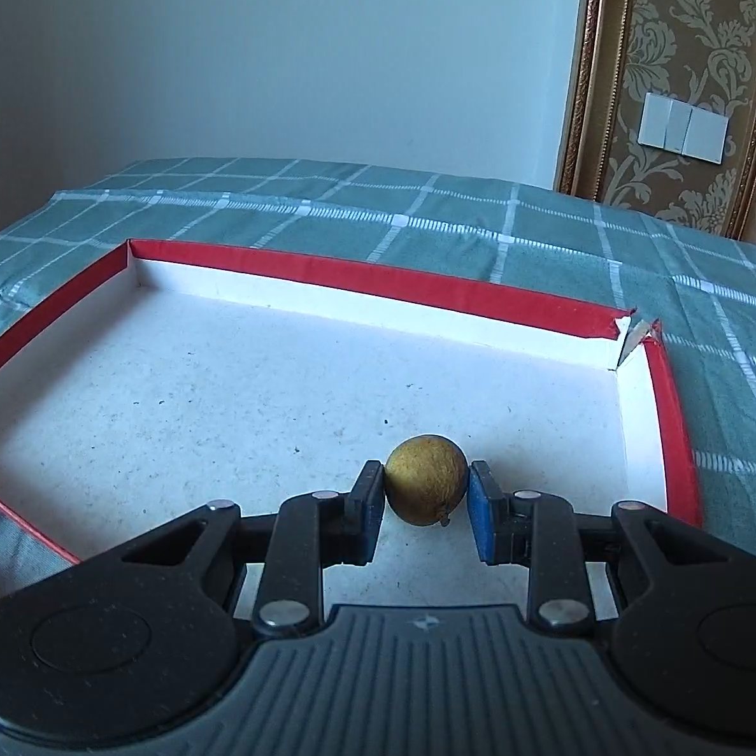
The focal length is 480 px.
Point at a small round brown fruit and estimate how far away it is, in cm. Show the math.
Position in the image: (428, 470)
Endpoints: (426, 435), (426, 525)
Apparent size = 525 - 435 = 90 px
Real size ~ 2.7 cm
Depth = focal length * real size / apparent size = 480 * 2.7 / 90 = 14.4 cm
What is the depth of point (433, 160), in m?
0.758
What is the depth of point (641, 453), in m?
0.187
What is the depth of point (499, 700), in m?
0.041
